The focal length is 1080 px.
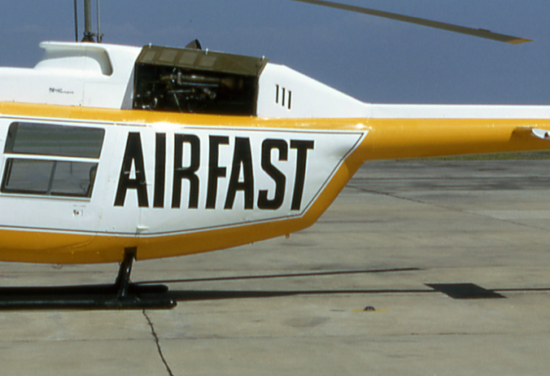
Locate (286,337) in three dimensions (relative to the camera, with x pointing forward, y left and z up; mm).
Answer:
(9688, -107, -1339)

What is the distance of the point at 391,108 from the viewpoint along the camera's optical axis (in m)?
12.2

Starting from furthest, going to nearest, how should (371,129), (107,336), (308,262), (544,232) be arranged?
(544,232)
(308,262)
(371,129)
(107,336)

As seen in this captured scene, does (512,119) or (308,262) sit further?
(308,262)

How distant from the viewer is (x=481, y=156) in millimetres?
50107

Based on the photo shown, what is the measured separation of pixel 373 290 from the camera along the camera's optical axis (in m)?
12.5

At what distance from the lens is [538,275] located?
13607 millimetres

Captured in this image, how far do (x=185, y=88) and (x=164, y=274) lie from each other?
3.51 m

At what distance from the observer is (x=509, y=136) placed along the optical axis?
12174 millimetres

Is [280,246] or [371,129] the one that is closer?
[371,129]

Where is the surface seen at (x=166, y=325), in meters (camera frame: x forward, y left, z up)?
(10.27, 1.03, -1.30)

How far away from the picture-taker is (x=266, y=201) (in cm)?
1148

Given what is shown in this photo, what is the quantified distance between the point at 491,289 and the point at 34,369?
6.06m

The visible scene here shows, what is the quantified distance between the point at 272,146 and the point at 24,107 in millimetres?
2585

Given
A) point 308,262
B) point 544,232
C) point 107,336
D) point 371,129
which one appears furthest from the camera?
point 544,232

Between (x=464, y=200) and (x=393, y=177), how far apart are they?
31.9 feet

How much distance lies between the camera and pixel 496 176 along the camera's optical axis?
34.8 m

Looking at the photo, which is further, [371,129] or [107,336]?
[371,129]

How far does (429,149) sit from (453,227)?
7.51 metres

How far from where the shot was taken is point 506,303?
454 inches

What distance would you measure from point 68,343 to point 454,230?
10.8 m

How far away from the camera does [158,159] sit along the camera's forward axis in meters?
11.0

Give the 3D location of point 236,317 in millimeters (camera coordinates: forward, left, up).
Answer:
(10695, 382, -1284)
